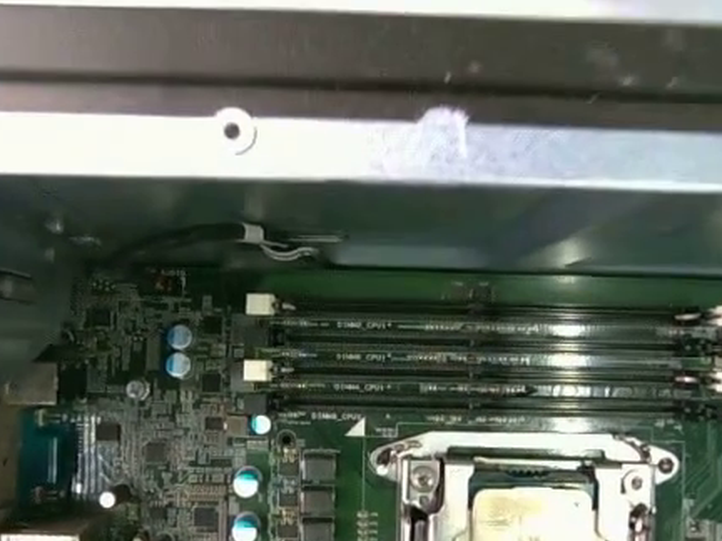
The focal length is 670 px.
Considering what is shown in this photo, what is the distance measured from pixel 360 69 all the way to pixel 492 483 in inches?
6.68

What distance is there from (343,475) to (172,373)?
64 mm

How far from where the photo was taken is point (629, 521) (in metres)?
0.212

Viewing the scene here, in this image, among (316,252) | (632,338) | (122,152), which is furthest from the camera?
(632,338)

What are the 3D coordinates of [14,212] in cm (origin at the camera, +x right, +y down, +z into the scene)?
(-7.0, -1.2, 13.1)

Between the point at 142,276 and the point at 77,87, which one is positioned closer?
the point at 77,87

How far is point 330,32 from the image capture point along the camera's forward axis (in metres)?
0.073

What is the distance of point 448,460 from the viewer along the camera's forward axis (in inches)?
8.31

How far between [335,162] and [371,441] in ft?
0.518

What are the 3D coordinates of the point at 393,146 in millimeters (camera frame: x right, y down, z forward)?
(3, -13, 74)

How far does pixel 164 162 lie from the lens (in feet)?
0.235

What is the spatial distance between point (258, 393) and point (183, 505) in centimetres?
4.9

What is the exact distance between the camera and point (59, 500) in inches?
7.92

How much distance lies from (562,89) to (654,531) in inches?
7.44

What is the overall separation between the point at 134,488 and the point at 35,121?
167mm

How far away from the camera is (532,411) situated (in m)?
0.219

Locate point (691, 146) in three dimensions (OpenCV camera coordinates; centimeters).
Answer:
(3.6, -1.4, 7.6)

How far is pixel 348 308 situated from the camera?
0.219 m

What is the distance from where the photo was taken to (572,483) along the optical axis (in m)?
0.213

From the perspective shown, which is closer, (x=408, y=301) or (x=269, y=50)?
(x=269, y=50)

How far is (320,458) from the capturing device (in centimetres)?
20.8

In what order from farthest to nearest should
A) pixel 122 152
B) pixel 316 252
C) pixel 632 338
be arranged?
pixel 632 338, pixel 316 252, pixel 122 152

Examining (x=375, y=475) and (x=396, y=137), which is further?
(x=375, y=475)
